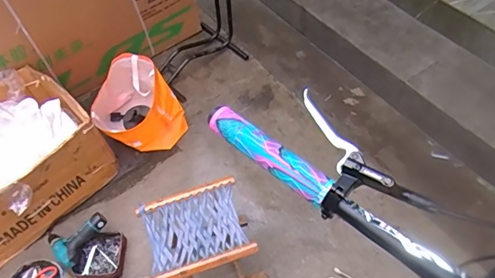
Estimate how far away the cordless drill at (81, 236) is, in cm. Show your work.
Opposite edges: (51, 247), (107, 221)
True size: about 21.8 cm
Size in pixels = sqrt((107 - 51)^2 + (247 - 221)^2) = 62 px
Focal length: about 450 px
Distance = focal length * true size / size in pixels = 450 * 21.8 / 62 = 158.2 cm
